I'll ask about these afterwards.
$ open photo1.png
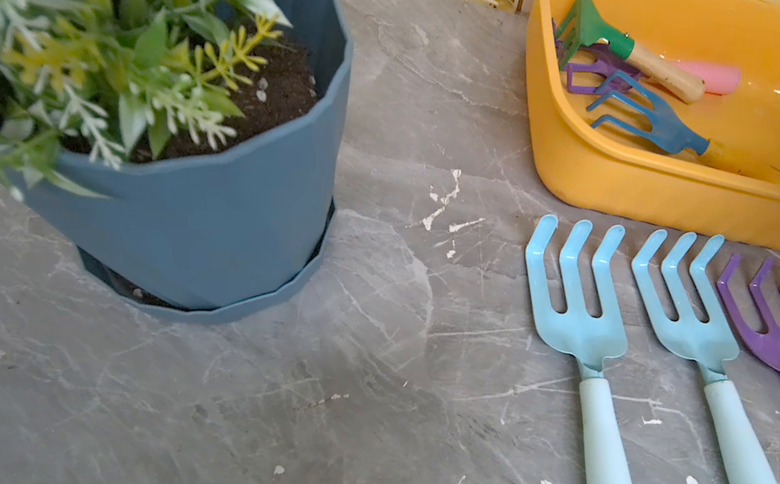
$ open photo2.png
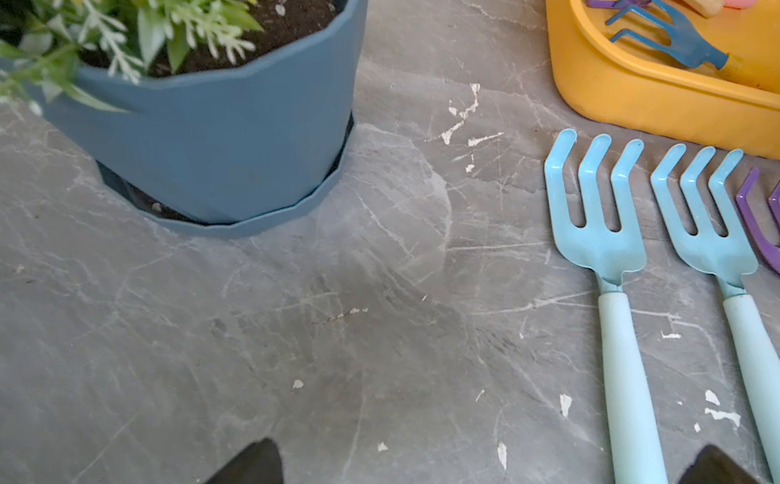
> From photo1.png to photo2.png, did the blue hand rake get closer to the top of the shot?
Yes
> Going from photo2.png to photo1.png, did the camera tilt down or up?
Up
